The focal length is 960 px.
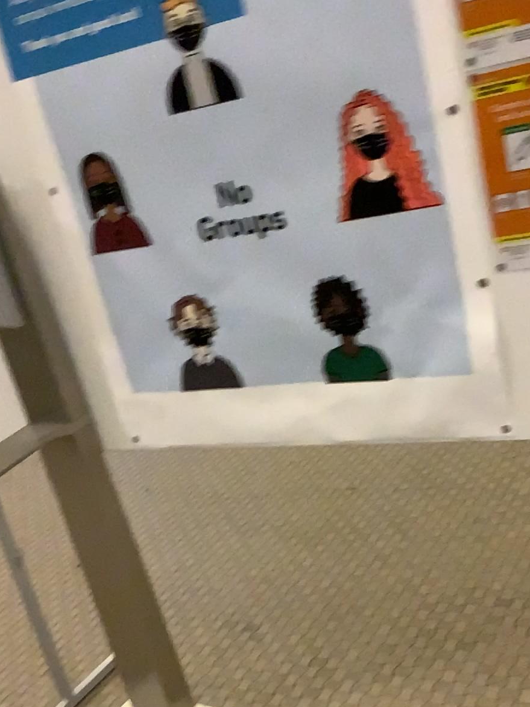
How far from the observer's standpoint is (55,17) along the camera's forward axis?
1735 millimetres

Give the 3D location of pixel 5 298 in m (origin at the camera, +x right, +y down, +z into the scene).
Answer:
(-0.52, -0.11, 1.95)

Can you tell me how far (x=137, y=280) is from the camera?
184 centimetres

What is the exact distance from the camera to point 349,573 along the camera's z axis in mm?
2811

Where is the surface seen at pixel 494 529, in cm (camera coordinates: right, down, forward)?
(69, 53, 284)

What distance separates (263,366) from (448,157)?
0.52 meters

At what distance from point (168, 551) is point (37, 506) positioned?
3.05 feet

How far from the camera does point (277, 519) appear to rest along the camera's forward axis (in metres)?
3.30

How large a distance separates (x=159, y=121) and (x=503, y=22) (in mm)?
615

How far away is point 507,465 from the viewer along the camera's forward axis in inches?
127

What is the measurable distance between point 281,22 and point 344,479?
2203 mm

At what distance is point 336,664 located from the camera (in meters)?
2.38

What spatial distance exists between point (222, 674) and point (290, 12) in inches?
65.7

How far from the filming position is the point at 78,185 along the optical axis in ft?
6.01

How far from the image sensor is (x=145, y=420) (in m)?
1.95

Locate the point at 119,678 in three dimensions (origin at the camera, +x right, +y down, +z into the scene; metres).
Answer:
(-0.36, 0.80, 2.34)

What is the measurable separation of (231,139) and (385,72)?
0.98 feet

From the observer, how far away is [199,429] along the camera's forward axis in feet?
6.22
